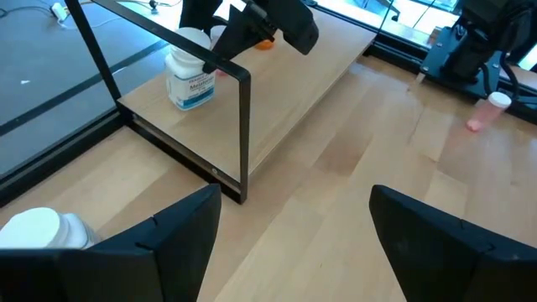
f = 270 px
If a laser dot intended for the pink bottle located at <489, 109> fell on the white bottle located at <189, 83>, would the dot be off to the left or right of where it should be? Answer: Left
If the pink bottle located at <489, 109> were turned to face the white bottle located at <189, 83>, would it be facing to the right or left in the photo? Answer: Left
